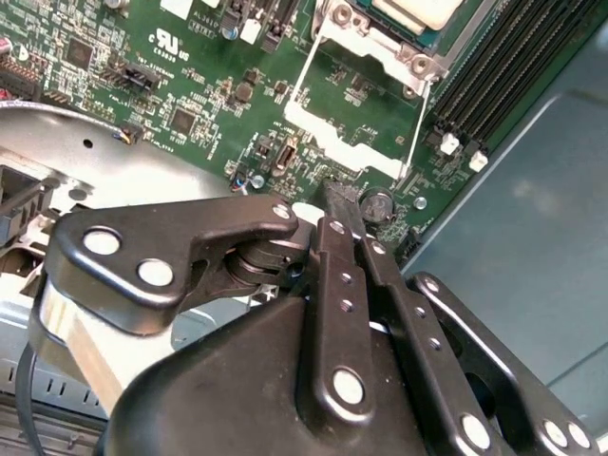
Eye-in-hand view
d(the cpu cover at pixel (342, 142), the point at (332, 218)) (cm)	9.7
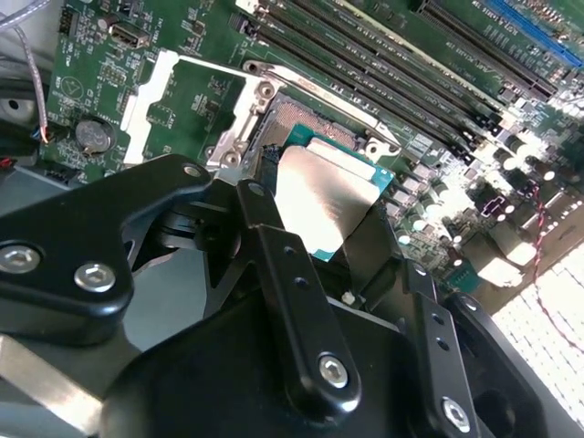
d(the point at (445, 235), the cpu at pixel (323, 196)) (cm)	14.3
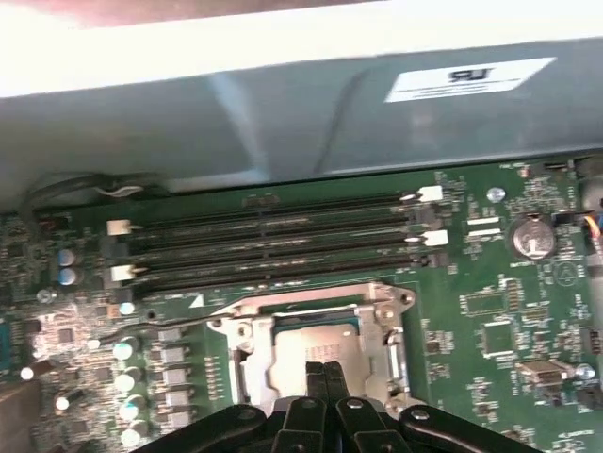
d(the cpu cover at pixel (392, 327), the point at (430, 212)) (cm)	5.7
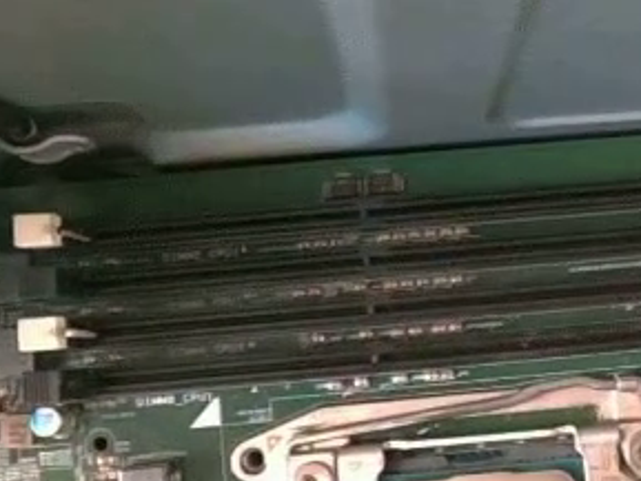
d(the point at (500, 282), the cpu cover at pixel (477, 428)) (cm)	3.1
